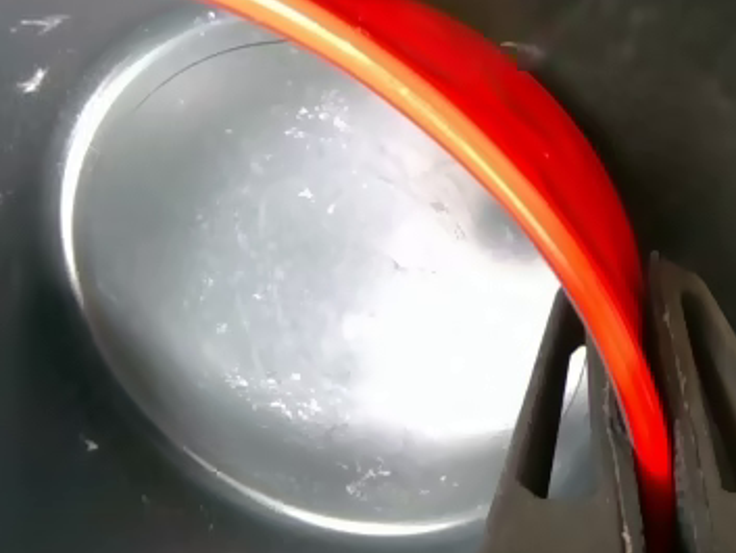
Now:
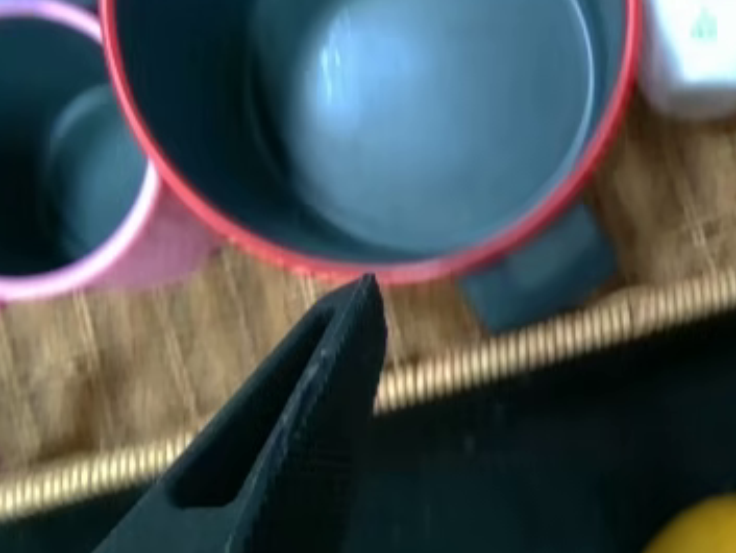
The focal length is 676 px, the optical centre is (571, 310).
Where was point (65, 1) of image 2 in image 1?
out of view
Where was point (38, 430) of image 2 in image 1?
out of view
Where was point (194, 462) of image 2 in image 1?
on the gripper
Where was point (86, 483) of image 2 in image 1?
out of view
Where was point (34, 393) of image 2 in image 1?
out of view
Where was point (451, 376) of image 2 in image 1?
out of view
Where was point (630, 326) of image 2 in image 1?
out of view
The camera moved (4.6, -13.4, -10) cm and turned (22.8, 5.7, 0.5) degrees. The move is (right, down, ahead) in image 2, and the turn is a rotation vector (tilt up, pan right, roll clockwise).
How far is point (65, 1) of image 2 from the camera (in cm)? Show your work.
Match in image 1: out of view, so can't triangulate
Depth by eye ≈ 19.5 cm
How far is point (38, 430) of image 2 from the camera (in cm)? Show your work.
Match in image 1: out of view, so can't triangulate
Depth by eye ≈ 24.6 cm
